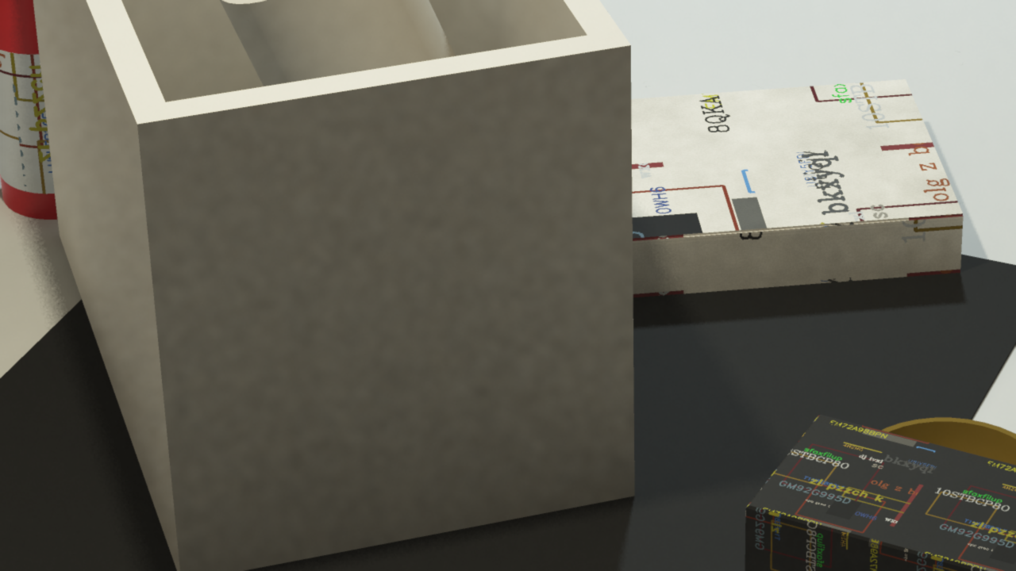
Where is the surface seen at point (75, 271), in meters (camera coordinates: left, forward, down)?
(0.207, 1.625, -0.007)

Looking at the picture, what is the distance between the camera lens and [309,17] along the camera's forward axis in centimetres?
143.0

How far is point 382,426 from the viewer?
1.41m

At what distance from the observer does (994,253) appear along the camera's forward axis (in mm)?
1636

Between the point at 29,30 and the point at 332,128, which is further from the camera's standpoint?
the point at 29,30

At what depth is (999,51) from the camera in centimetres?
181.3

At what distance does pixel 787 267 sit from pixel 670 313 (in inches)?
2.41

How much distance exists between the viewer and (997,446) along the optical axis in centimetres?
146.2

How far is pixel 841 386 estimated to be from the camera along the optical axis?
5.046 ft

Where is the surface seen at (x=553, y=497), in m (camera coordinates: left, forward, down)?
(-0.020, 1.458, 0.091)

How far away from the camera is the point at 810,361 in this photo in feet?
5.11

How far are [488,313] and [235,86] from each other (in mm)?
292

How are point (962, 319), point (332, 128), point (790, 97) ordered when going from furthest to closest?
point (790, 97) → point (962, 319) → point (332, 128)

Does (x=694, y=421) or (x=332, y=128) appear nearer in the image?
(x=332, y=128)

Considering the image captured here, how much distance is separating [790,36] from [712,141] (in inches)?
7.25

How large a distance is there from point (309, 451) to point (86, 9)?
205mm

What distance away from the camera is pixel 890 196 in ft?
5.31
